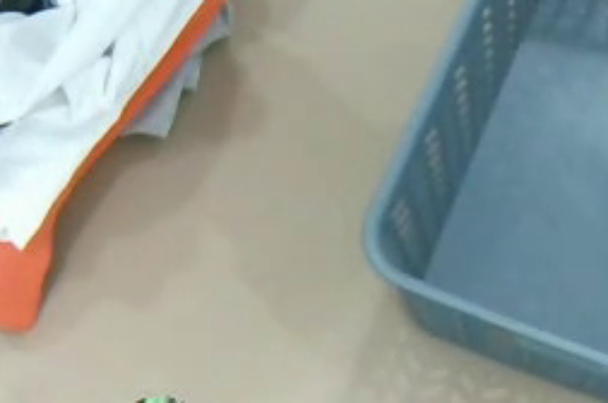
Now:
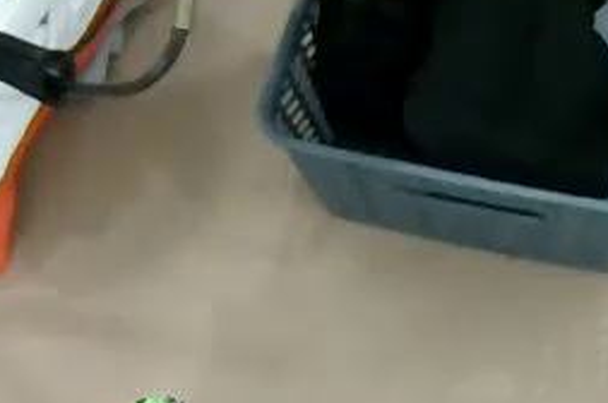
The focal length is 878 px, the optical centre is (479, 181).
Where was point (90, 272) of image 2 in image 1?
[129, 350]
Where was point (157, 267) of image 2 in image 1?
[210, 359]
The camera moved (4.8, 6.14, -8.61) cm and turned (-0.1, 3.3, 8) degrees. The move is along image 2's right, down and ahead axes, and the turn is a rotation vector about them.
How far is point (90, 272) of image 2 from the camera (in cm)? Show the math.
Match in image 1: (129, 350)
Lens distortion: too large to triangulate
Estimated depth ~ 52.5 cm
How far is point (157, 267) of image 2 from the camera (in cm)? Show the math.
Match in image 1: (210, 359)
Lens distortion: too large to triangulate
Estimated depth ~ 52.7 cm
